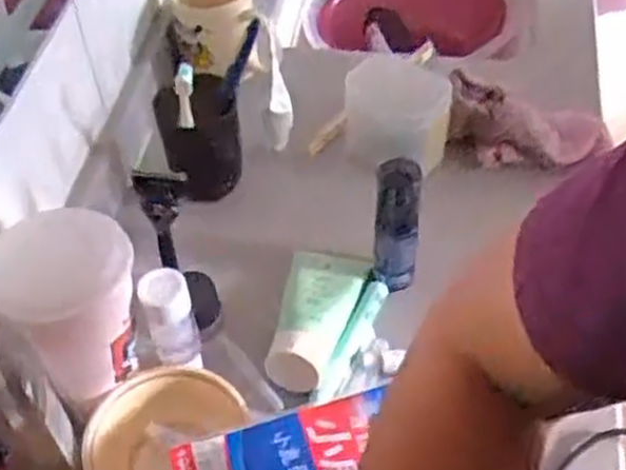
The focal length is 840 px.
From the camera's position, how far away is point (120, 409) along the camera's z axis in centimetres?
59.9

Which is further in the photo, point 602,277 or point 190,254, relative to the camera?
point 190,254

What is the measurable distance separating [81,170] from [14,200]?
0.15 m

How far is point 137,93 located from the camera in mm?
790

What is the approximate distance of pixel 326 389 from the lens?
0.63 metres

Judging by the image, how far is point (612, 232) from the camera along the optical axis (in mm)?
308

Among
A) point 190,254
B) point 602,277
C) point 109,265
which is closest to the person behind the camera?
point 602,277

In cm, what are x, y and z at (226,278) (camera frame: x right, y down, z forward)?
(-7.3, 3.7, 69.9)

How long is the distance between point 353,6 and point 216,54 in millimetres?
324

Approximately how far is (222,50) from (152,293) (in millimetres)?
381

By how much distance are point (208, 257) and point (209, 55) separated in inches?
9.93

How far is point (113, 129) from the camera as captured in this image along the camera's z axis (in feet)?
2.50

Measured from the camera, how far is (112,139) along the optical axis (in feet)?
2.50

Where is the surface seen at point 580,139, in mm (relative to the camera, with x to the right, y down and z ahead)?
(243, -87, 790)

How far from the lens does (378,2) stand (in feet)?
3.75

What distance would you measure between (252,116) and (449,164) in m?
0.20

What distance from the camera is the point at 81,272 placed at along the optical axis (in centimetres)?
50.3

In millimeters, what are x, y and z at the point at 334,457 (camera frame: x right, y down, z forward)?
(14, 144, 543)

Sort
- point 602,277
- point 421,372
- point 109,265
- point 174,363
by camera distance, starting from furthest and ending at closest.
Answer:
point 174,363
point 109,265
point 421,372
point 602,277

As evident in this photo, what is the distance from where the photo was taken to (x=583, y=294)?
1.062ft

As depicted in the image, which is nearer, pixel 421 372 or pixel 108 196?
pixel 421 372

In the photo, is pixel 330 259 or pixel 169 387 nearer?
pixel 169 387

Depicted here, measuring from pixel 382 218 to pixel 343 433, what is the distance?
0.18 metres
